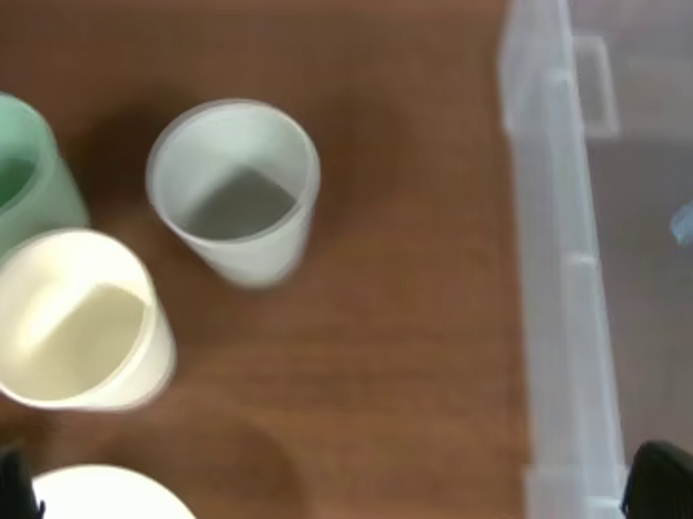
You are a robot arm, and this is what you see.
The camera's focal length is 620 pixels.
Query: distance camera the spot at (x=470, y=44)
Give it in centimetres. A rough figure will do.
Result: roughly 43 cm
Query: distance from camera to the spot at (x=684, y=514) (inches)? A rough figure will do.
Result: roughly 3 in
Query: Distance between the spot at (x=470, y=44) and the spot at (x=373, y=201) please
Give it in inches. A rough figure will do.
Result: roughly 6 in
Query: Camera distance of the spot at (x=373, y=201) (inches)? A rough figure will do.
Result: roughly 15 in
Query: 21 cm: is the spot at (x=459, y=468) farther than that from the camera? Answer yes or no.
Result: yes
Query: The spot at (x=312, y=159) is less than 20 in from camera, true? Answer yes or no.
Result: yes
